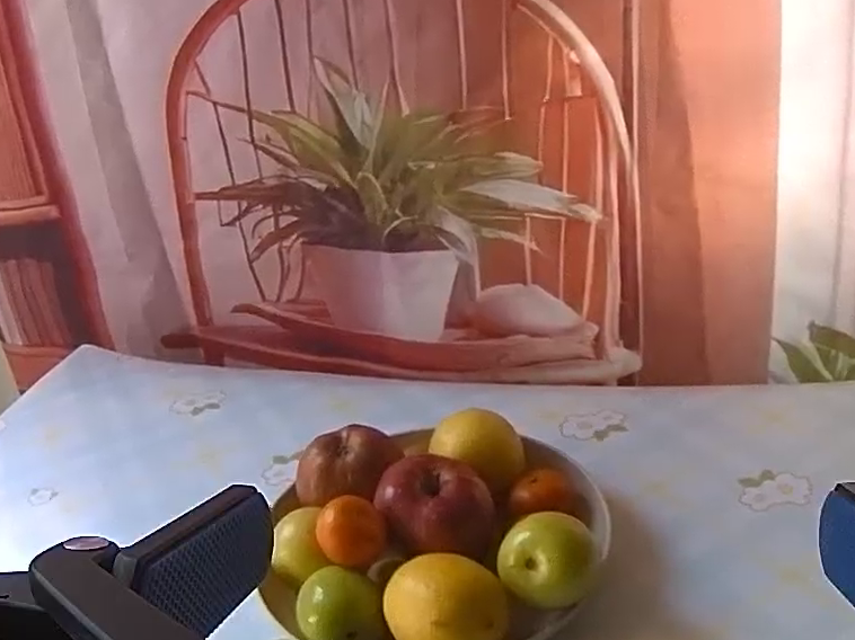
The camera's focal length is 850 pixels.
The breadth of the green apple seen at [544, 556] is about 46 mm.
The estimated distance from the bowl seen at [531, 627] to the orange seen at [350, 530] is 98 mm.
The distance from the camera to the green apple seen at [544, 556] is 371 mm.
